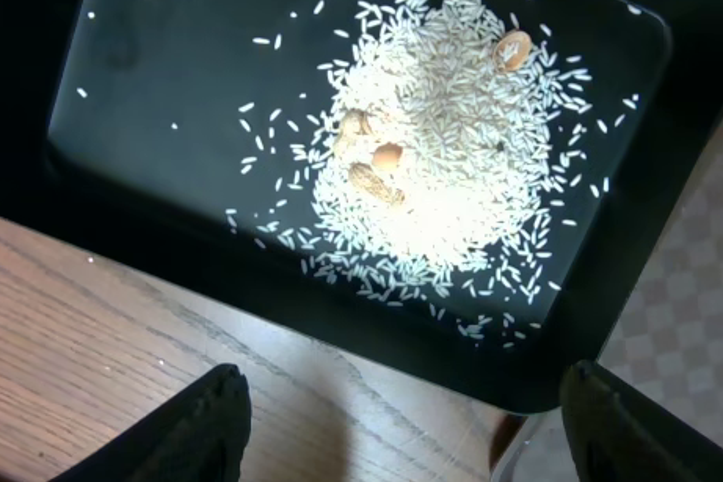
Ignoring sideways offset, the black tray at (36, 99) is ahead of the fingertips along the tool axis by one hundred forty-eight millimetres.
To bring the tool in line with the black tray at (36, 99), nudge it left.
